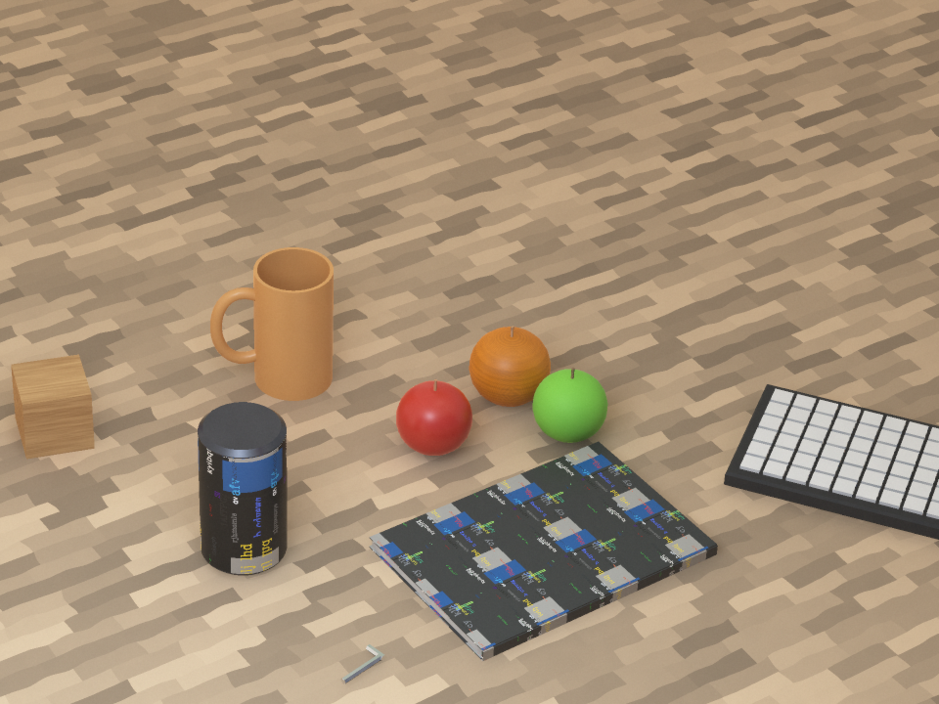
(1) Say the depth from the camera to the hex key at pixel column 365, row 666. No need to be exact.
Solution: 1.9 m
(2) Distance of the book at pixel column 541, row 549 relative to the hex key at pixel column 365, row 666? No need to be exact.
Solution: 0.2 m
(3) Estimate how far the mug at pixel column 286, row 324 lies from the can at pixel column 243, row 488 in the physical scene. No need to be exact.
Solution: 0.2 m
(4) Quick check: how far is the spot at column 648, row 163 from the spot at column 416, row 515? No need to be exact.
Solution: 0.6 m
